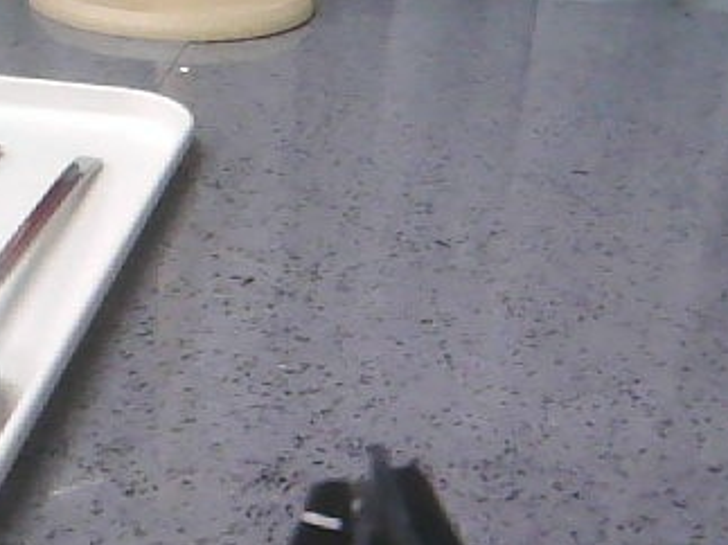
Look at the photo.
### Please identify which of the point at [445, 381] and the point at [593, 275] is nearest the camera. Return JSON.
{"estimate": "point at [445, 381]"}

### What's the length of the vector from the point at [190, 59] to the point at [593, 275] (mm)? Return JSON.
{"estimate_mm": 247}

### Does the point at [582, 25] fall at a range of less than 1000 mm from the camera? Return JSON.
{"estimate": true}

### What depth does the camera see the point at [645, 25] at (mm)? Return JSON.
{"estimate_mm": 631}

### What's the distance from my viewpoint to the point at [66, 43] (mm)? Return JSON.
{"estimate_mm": 520}

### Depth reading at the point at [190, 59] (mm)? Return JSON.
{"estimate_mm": 513}

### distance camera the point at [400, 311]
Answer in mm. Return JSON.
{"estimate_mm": 317}

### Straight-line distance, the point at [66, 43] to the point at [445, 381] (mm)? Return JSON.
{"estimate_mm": 314}

